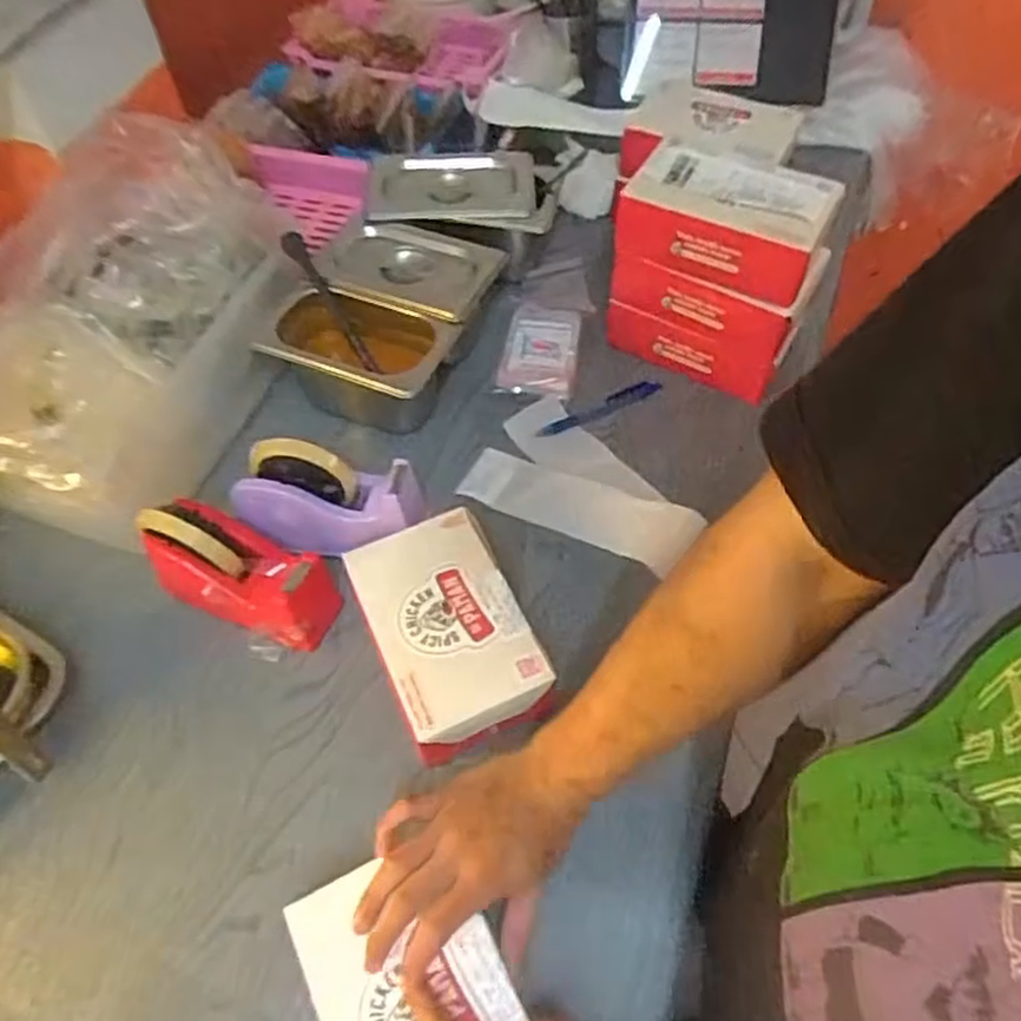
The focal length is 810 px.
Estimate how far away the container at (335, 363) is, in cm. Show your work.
Edge pixels: (257, 334), (441, 385)
True span: about 18.9 cm
Apparent span = sqrt((441 - 257)^2 + (385 - 334)^2) = 191 px
Distance from the camera = focal length * true span / apparent span = 810 * 18.9 / 191 = 80.2 cm
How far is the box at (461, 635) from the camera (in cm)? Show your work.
Edge pixels: (407, 528), (494, 730)
True span: about 17.6 cm
Apparent span = sqrt((494 - 407)^2 + (730 - 528)^2) = 220 px
Distance from the camera = focal length * true span / apparent span = 810 * 17.6 / 220 = 64.8 cm
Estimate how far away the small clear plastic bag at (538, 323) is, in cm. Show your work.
Edge pixels: (564, 264), (528, 395)
True span: about 14.7 cm
Apparent span = sqrt((564 - 528)^2 + (395 - 264)^2) = 136 px
Distance from the camera = focal length * true span / apparent span = 810 * 14.7 / 136 = 87.6 cm
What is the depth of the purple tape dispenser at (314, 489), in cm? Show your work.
Edge pixels: (234, 483), (421, 519)
True span: about 16.2 cm
Apparent span = sqrt((421 - 234)^2 + (519 - 483)^2) = 190 px
Distance from the camera = focal length * true span / apparent span = 810 * 16.2 / 190 = 69.1 cm
